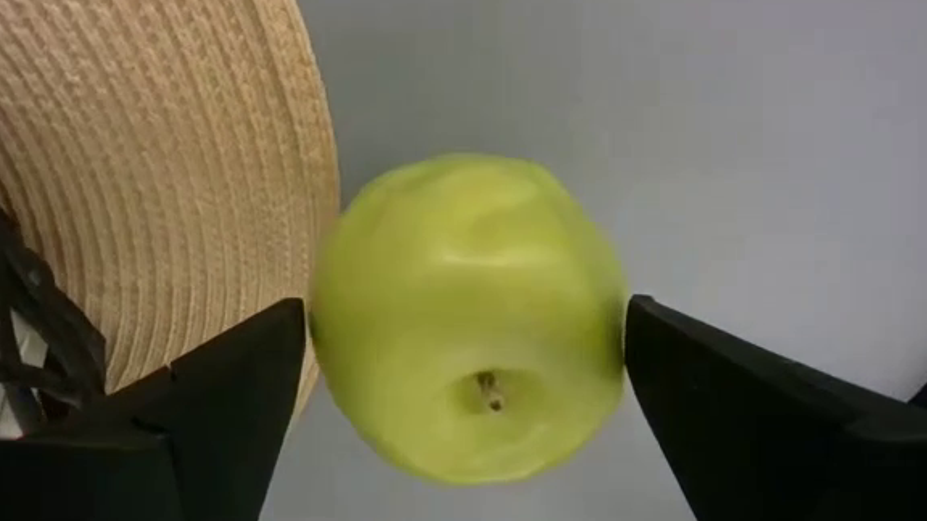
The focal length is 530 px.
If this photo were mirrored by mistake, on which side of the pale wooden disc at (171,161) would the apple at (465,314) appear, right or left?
Left

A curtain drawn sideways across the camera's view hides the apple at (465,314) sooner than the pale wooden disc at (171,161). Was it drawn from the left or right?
Right

